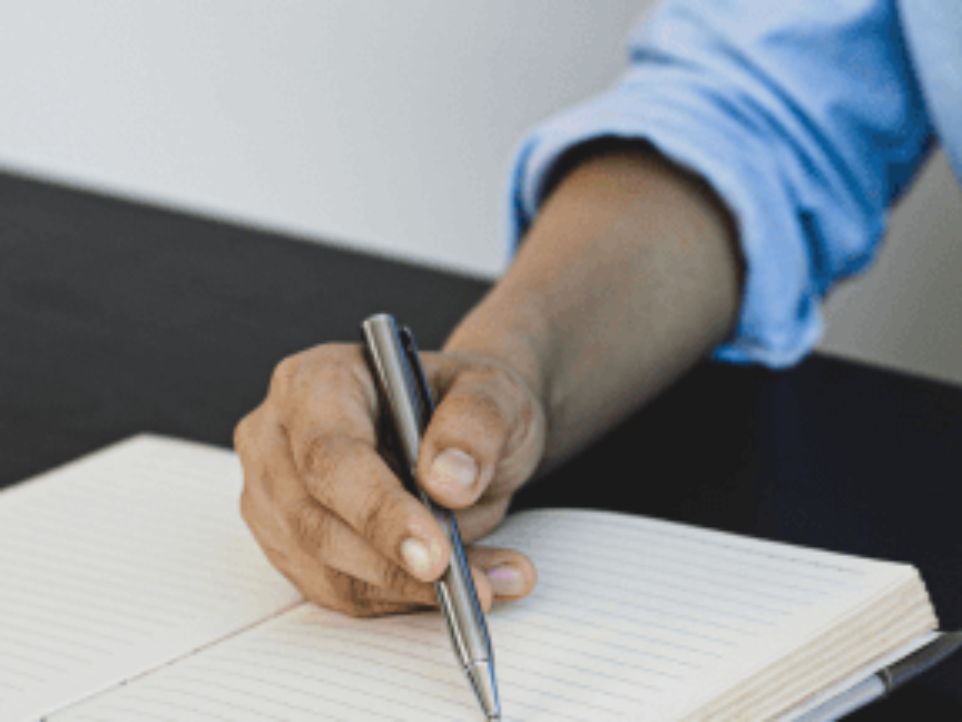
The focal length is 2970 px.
| the shirt cuff at (736, 188) to the pen at (405, 462) straight line | 27.7 centimeters. |
| the shirt cuff aperture needed | 11.3 centimeters. |
| the pen at (405, 462)-the shirt cuff closer to camera | The pen. |
